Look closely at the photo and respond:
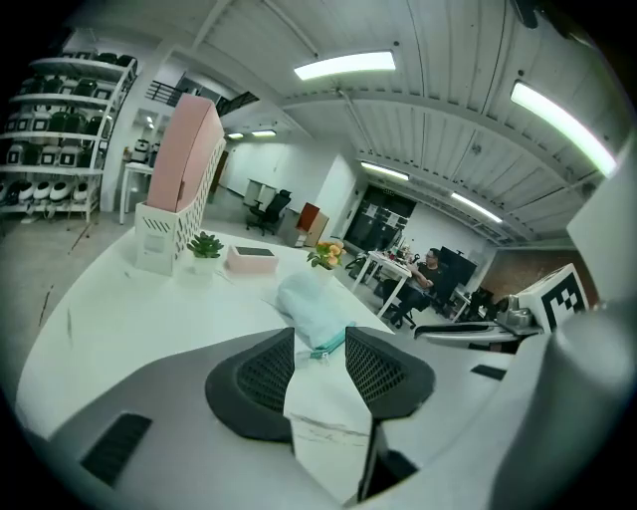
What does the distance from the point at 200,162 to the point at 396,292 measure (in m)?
2.04

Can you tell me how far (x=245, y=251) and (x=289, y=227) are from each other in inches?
120.22

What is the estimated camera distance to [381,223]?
14.667 feet

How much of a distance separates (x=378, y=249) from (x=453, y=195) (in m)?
2.52

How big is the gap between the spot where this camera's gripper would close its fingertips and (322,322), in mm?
192

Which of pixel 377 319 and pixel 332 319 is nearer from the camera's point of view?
pixel 332 319

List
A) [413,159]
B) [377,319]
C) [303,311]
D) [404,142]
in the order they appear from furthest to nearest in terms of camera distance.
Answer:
[413,159]
[404,142]
[377,319]
[303,311]

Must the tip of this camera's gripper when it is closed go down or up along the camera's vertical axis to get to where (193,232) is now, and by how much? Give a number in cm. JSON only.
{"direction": "up", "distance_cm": 11.7}

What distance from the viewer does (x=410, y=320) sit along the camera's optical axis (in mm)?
1993

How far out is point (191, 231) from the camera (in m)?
0.33

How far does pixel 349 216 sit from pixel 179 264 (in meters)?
4.86

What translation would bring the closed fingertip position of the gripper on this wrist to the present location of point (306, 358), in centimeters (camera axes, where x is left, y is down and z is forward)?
(2.9, 10.7, 9.7)

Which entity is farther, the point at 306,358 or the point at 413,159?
the point at 413,159

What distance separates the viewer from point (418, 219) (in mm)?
3990

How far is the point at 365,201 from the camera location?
467.4cm

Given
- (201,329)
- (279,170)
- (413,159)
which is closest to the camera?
(201,329)

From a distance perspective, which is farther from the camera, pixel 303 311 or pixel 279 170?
pixel 279 170

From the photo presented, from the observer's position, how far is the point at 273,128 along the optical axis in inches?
140.54

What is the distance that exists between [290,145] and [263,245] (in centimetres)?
433.8

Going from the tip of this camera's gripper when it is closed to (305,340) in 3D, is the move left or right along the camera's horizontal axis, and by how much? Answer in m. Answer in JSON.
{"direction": "left", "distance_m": 0.034}

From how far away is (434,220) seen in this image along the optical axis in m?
3.79

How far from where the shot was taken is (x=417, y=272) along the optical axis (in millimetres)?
1895

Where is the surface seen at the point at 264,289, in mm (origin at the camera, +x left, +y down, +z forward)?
(131, 82, 341)

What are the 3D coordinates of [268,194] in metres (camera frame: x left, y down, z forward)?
(1.336, -1.578, 3.667)

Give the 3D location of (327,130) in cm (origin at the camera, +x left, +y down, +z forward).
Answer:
(-20.9, -299.9, 302.4)

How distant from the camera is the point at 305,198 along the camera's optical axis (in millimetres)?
3491

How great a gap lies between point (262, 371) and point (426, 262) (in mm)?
2502
